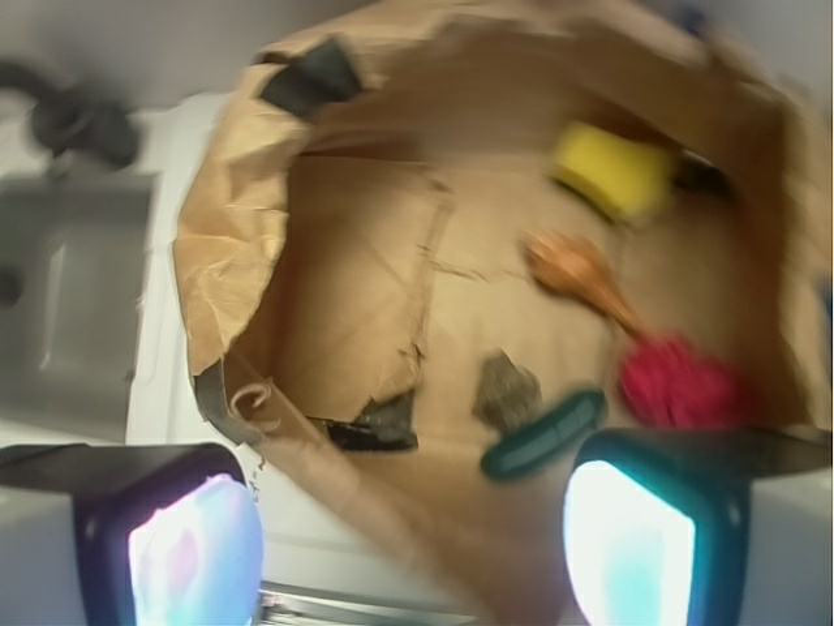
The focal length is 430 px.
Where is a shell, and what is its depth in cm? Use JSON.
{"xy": [579, 274], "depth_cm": 21.9}
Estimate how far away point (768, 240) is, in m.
0.169
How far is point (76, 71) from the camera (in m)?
0.243
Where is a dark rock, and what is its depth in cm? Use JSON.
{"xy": [504, 390], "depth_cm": 21.3}
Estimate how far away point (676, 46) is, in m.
0.157
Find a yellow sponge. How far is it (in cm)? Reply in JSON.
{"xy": [614, 170], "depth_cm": 22.2}
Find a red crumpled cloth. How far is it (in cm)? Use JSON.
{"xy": [678, 386], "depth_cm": 19.5}
